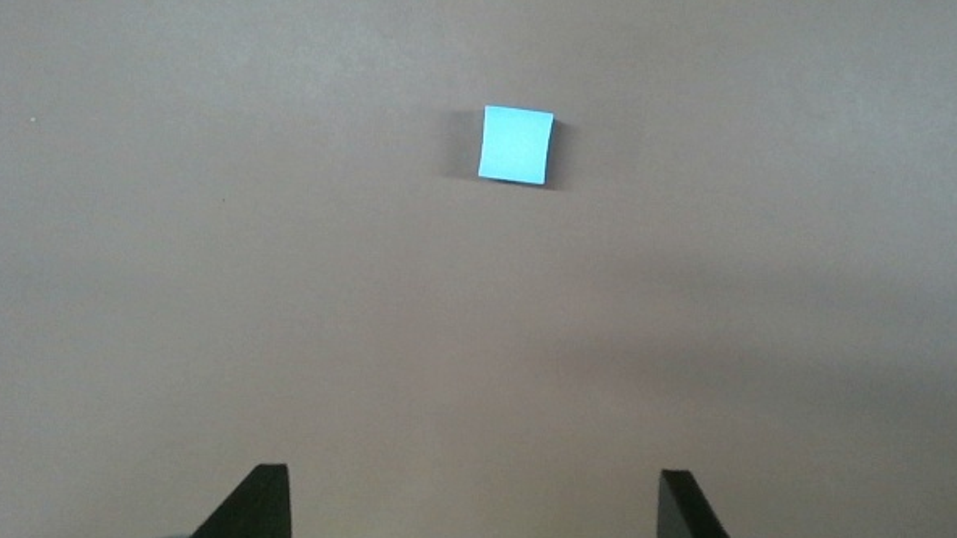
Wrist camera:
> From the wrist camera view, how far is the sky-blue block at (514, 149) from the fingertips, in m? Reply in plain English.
0.423 metres, roughly.
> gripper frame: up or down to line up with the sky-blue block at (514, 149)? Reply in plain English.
Move up.
